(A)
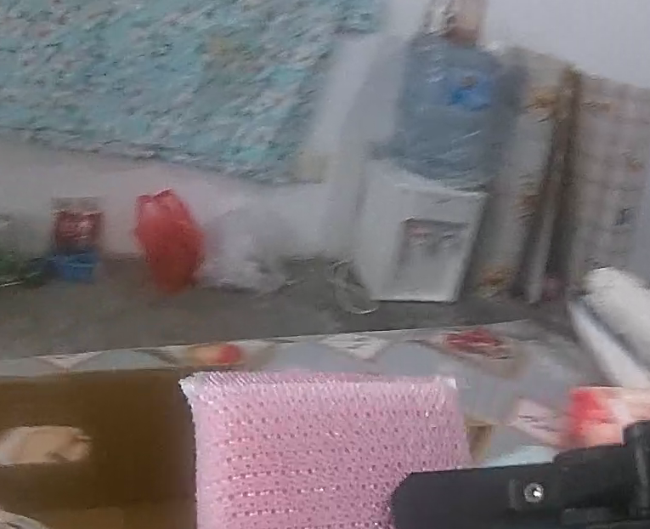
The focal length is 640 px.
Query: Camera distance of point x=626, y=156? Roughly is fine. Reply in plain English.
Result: The z-distance from the camera to point x=626, y=156 is 1.8 m.
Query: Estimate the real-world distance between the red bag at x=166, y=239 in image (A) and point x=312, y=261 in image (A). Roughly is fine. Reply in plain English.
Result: The distance of the red bag at x=166, y=239 in image (A) from point x=312, y=261 in image (A) is about 0.5 m.
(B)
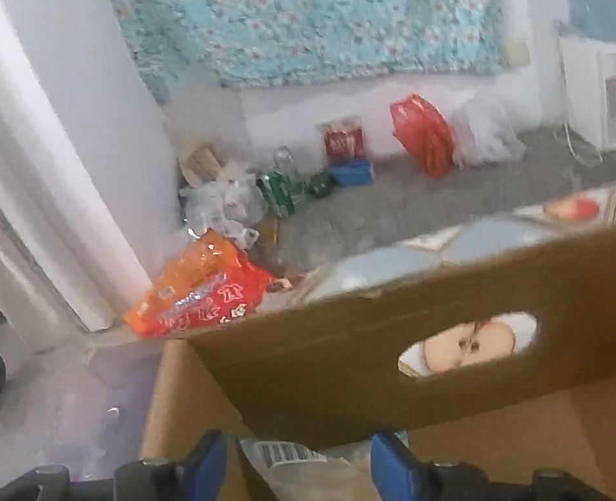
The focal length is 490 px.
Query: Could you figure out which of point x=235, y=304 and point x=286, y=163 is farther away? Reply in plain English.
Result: Ranking point x=235, y=304 and point x=286, y=163 by depth, the farther comes out as point x=286, y=163.
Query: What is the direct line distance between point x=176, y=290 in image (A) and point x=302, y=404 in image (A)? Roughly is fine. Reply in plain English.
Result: The 3D distance between point x=176, y=290 in image (A) and point x=302, y=404 in image (A) comes to 1.7 m.
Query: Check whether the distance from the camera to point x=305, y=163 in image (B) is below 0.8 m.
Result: No
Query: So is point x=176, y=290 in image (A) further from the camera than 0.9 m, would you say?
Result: Yes
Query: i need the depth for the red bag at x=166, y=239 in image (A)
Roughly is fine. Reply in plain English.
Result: The depth of the red bag at x=166, y=239 in image (A) is 1.7 m.
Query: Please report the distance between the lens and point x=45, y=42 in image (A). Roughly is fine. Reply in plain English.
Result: Measured from the camera, point x=45, y=42 in image (A) is 1.6 m away.
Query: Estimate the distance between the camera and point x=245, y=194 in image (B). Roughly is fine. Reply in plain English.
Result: Along the camera's viewing axis, point x=245, y=194 in image (B) is 1.6 m out.
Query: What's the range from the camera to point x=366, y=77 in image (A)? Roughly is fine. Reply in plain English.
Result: The range from the camera to point x=366, y=77 in image (A) is 1.8 m.
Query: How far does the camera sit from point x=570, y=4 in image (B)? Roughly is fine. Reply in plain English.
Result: Point x=570, y=4 in image (B) lies at roughly 1.3 m from the camera.
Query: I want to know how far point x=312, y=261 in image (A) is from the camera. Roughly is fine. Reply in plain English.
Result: The camera depth at point x=312, y=261 in image (A) is 2.0 m.
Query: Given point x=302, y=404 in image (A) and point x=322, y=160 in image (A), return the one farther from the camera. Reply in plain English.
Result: In terms of distance to the camera, between point x=302, y=404 in image (A) and point x=322, y=160 in image (A) the larger belongs to point x=322, y=160 in image (A).
